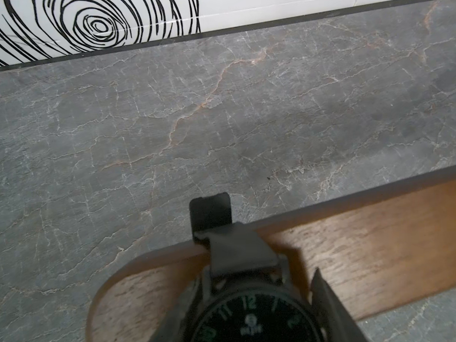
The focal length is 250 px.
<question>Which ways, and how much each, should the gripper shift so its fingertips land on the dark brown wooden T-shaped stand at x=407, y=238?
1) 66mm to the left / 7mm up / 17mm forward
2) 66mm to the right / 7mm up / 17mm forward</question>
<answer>2</answer>
